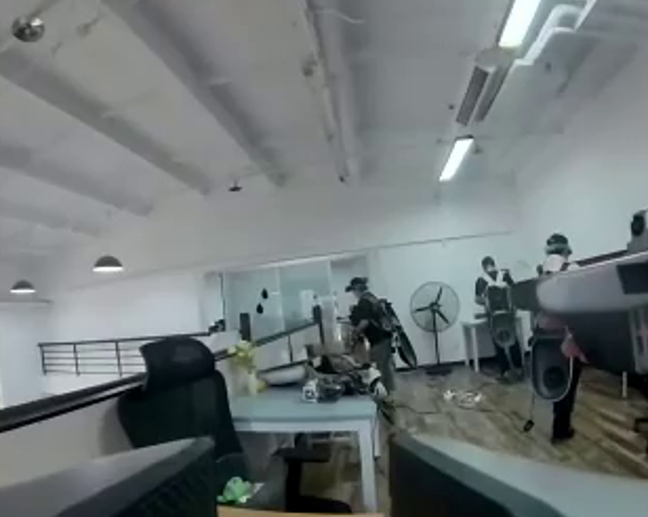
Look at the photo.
Q1. checking depth order, pixel (139, 162) or pixel (588, 251) nearer the camera? Use a full sentence.
A1. Comparing how far pixel (139, 162) and pixel (588, 251) are from the camera, the nearer is pixel (588, 251).

Q2. Determine the distance from pixel (274, 394) to pixel (588, 251). Use a full sentence.
A2. A straight line from pixel (274, 394) to pixel (588, 251) would be 13.0 feet long.

Q3. what depth is pixel (192, 316) at
Use a full sentence.
A3. Seen from the camera, pixel (192, 316) lies at a depth of 18.3 feet.

